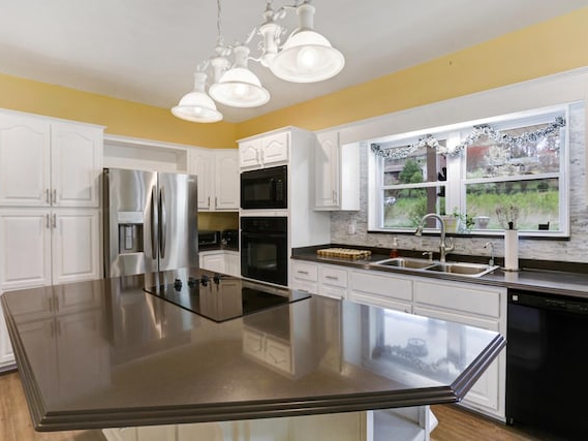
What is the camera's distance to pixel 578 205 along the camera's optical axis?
221 centimetres

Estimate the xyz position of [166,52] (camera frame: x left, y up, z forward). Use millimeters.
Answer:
(1005, 1329, 2617)

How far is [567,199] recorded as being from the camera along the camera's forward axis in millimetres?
2266

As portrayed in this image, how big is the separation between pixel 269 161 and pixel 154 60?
4.33ft

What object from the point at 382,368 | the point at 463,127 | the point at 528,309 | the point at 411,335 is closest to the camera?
the point at 382,368

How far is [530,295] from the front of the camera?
1866 millimetres

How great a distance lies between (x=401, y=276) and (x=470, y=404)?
0.89 metres

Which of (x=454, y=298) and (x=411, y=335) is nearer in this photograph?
(x=411, y=335)

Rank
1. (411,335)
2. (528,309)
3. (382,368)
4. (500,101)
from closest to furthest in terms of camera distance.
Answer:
(382,368)
(411,335)
(528,309)
(500,101)

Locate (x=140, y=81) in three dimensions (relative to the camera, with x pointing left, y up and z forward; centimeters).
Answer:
(146, 132, 315)

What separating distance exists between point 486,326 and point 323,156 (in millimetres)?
2032

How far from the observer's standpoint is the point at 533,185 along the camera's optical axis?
8.20 feet

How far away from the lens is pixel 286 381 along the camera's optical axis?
0.76 meters

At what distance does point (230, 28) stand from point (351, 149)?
157cm

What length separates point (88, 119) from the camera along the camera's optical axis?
11.1 feet

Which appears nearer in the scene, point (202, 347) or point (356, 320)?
point (202, 347)

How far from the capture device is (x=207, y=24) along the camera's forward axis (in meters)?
2.25

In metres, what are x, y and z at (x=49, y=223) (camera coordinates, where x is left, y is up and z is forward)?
(2.11, -0.03, 2.85)

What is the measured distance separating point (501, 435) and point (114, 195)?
3364 millimetres

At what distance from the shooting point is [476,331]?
1.09 metres

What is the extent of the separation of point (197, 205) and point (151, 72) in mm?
1434

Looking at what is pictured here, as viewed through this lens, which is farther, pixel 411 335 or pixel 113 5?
pixel 113 5

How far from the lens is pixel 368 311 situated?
1331 mm
